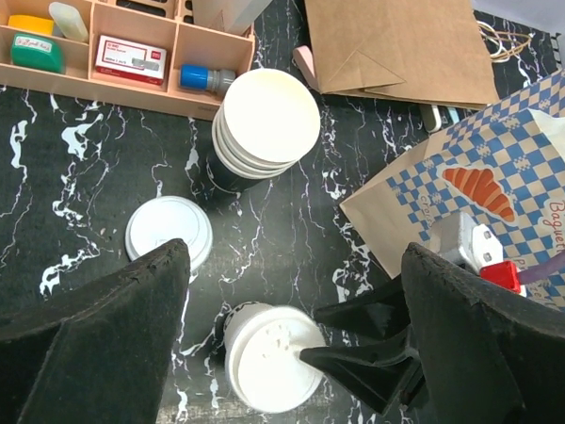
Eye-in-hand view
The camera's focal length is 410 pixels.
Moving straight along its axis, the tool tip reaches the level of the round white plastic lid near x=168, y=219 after 17.8cm.
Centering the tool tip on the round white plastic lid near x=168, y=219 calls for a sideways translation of 13.7cm left.
